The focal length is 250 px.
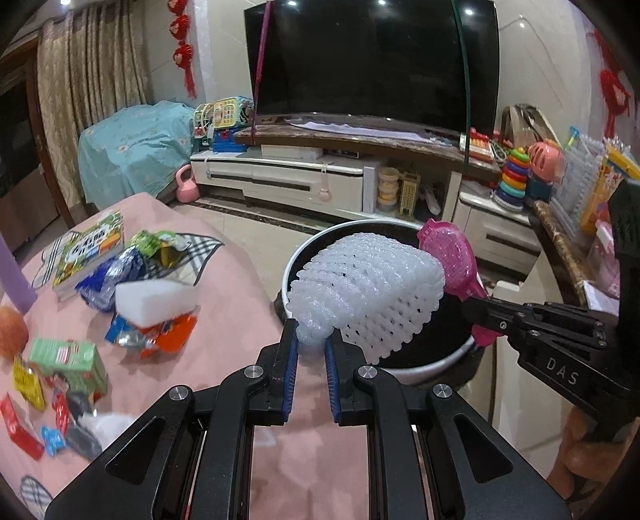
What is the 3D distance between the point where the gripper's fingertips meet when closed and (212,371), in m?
0.115

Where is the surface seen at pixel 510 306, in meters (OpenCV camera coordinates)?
(0.133, 0.029, 0.120)

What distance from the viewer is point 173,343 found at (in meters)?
0.200

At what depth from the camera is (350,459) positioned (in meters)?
0.130

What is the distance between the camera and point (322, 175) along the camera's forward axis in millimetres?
1040

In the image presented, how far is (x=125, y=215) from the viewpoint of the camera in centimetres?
42.3

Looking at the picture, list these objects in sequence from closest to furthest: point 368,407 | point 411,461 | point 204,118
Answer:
1. point 411,461
2. point 368,407
3. point 204,118

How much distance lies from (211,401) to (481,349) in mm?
204

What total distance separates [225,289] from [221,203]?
1.380 metres

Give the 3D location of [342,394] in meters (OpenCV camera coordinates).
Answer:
(0.011, 0.041, 0.069)

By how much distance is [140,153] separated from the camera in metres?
1.175

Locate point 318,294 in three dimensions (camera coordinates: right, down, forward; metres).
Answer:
(0.004, 0.012, 0.098)

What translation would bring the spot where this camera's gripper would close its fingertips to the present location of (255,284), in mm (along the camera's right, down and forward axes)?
(-60, -11, 145)

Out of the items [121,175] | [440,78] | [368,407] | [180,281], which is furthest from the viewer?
[121,175]

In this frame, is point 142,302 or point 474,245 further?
point 474,245

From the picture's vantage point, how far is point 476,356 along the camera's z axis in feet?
0.522

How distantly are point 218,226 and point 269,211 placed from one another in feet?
0.983

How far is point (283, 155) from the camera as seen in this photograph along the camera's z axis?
44.08 inches

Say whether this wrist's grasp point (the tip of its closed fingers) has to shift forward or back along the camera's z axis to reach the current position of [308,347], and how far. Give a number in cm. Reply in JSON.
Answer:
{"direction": "back", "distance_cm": 3.4}

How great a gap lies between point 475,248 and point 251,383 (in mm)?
1052

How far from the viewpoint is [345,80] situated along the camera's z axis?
2.911 ft

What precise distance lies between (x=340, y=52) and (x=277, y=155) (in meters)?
0.608

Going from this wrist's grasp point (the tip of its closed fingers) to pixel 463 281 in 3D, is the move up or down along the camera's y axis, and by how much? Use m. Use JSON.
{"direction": "up", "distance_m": 0.022}

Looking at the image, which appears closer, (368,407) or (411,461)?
(411,461)

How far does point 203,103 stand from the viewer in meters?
1.300

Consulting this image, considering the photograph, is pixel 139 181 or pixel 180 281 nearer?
pixel 180 281

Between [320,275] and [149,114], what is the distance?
201.4cm
